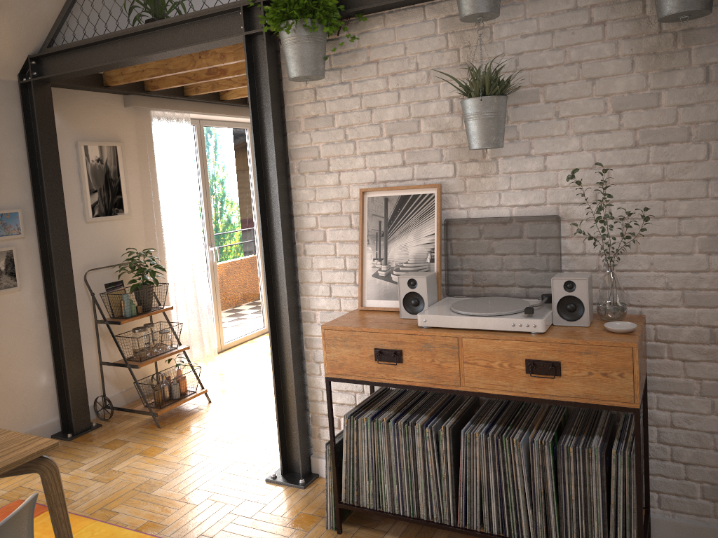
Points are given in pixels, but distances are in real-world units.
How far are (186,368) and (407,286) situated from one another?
317 centimetres

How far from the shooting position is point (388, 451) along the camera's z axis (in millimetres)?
2639

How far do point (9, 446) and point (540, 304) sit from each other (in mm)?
1993

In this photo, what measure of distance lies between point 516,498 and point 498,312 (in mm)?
721

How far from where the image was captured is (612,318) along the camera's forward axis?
94.4 inches

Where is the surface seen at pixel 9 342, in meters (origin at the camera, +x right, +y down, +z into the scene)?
(-2.22, 0.64, 3.95)

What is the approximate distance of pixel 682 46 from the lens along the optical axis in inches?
92.1

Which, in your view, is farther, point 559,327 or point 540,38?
point 540,38

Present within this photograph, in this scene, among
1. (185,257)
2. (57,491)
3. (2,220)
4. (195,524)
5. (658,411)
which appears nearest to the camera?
(57,491)

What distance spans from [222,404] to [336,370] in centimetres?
220

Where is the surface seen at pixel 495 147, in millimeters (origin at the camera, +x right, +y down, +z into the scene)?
(548, -382, 2494)

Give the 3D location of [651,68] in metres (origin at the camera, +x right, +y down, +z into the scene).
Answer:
(1.13, -0.67, 2.40)

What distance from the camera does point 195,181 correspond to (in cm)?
581

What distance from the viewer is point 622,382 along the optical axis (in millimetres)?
2152

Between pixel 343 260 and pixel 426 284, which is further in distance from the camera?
pixel 343 260

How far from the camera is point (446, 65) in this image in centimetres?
277

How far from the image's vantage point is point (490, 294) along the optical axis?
277 cm

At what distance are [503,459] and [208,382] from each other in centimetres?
330

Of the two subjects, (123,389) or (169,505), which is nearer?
(169,505)

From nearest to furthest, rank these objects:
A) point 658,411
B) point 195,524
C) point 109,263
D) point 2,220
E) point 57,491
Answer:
point 57,491, point 658,411, point 195,524, point 2,220, point 109,263

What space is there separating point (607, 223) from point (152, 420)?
3.41m

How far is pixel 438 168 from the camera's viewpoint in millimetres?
2848

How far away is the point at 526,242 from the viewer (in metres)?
2.68
